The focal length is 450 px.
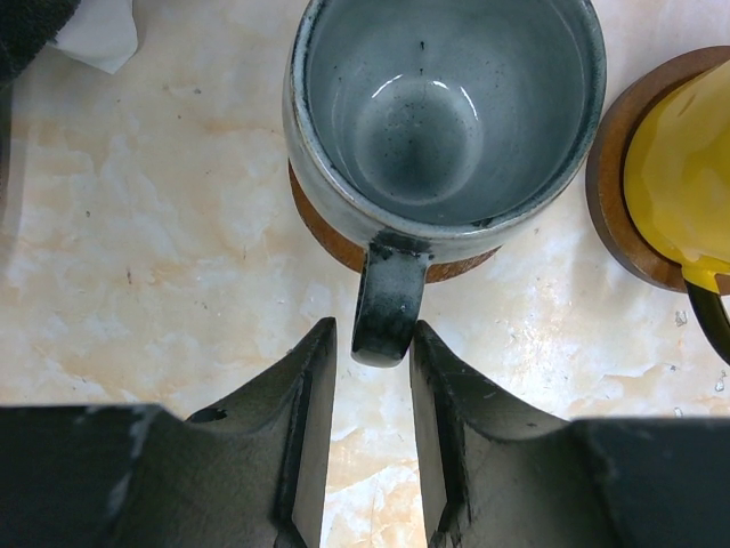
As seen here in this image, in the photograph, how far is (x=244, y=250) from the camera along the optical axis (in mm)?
208

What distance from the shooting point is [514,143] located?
13.6 cm

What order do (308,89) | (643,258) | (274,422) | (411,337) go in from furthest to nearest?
(643,258)
(411,337)
(308,89)
(274,422)

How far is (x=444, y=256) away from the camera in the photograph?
5.01 inches

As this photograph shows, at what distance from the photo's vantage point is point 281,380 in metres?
0.09

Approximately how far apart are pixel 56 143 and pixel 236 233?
92 mm

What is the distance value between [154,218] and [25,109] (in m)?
0.08

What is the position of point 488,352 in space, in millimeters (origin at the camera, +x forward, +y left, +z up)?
(213, -56, -37)

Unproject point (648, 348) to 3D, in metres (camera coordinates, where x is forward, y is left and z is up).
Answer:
(0.213, -0.134, -0.036)

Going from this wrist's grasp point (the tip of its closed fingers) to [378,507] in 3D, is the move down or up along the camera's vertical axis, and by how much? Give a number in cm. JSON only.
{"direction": "down", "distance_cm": 9.6}

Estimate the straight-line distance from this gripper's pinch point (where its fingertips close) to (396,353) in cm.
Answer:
1.9

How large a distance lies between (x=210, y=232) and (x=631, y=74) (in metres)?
0.21

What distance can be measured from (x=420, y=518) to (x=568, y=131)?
0.19 meters

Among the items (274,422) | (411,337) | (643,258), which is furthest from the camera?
(643,258)

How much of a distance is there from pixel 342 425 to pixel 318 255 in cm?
8.3

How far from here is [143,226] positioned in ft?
0.68

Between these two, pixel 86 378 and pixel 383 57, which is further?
pixel 86 378

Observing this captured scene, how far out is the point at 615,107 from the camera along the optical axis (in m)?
0.20

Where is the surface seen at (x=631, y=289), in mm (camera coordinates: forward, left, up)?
(211, -124, -7)

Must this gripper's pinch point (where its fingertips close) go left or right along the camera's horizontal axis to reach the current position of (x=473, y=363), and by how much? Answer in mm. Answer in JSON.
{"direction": "right", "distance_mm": 48}

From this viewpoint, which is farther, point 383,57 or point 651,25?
point 651,25

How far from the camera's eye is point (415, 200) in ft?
0.49

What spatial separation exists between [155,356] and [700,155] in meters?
0.24

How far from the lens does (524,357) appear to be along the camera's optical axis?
0.21m

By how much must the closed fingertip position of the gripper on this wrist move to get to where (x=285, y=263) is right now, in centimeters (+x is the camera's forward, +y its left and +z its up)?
(5.9, 4.1, 2.5)

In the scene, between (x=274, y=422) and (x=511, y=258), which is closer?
(x=274, y=422)

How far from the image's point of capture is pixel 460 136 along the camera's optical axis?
0.15 m
